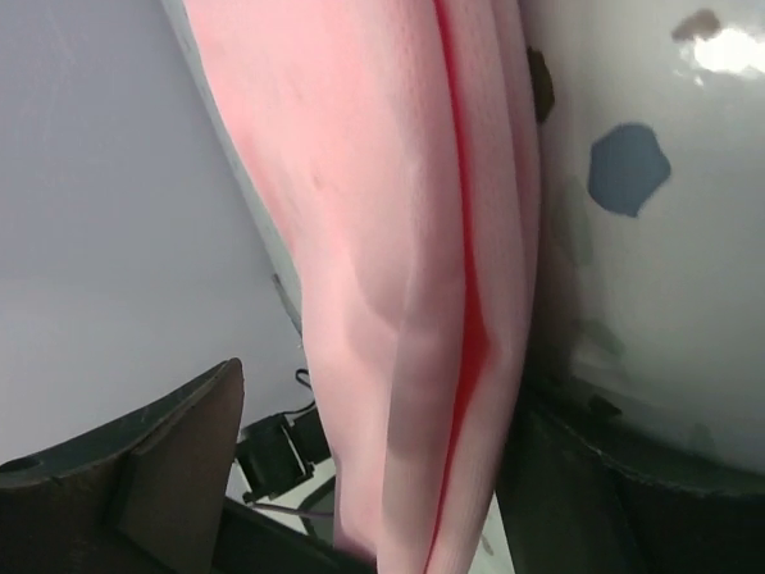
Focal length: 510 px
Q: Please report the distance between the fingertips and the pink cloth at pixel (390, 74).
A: ~9.1 centimetres
